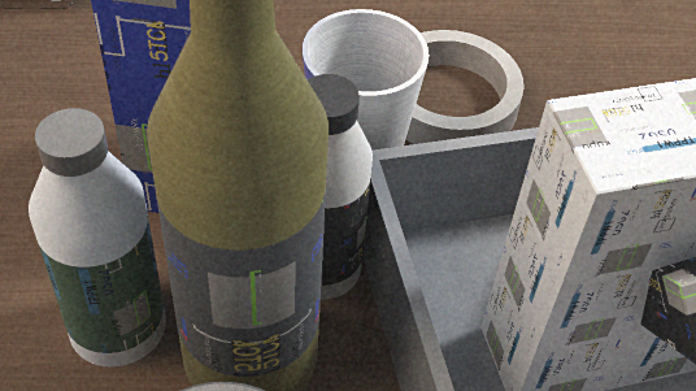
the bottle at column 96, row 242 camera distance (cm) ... 45
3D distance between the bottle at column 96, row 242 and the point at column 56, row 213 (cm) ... 2
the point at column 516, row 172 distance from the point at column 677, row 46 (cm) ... 24
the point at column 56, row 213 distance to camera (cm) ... 44
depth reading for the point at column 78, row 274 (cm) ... 47
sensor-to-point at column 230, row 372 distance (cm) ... 49
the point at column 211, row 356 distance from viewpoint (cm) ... 49
